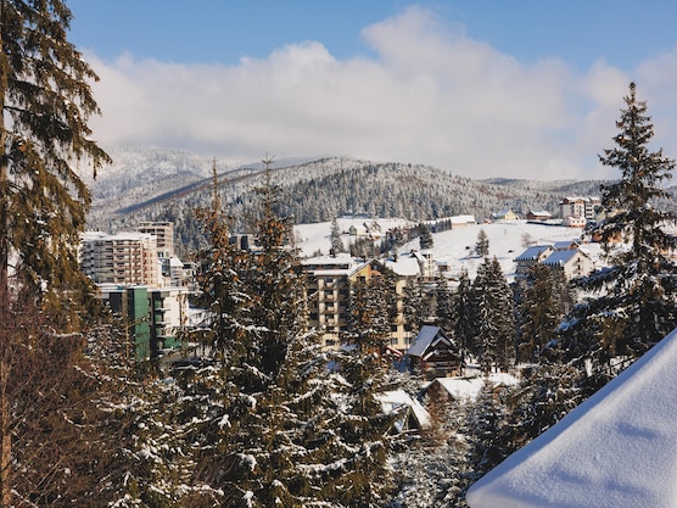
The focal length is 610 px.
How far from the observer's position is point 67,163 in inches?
444

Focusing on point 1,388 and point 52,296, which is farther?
point 52,296

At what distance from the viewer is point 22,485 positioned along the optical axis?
853 cm

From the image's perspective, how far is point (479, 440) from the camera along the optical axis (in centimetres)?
2221

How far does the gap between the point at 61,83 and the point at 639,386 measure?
35.3ft

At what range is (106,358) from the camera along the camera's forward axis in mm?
14071

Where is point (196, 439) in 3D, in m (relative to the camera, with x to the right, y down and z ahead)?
(-3.62, 4.71, 15.44)

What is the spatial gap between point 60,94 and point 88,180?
1.69 m

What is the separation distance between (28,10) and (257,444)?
10.1 meters

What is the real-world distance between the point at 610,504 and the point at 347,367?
1801cm

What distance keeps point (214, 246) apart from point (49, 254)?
509 cm

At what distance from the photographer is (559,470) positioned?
4.48m

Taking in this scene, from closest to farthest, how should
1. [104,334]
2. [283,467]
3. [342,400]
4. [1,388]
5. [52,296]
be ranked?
1. [1,388]
2. [52,296]
3. [283,467]
4. [104,334]
5. [342,400]

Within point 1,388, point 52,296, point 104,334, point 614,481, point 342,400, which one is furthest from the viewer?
point 342,400

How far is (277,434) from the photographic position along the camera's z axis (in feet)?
46.5

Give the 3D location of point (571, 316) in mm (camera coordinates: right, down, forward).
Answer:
(6232, 1660, 16314)

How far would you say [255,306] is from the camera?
1550cm

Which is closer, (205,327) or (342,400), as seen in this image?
(205,327)

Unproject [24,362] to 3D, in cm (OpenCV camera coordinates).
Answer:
(-452, 156, 870)

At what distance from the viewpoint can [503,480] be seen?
4.70 meters

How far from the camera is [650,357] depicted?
16.4 feet

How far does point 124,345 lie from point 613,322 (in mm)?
12243

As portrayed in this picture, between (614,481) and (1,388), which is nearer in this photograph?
(614,481)
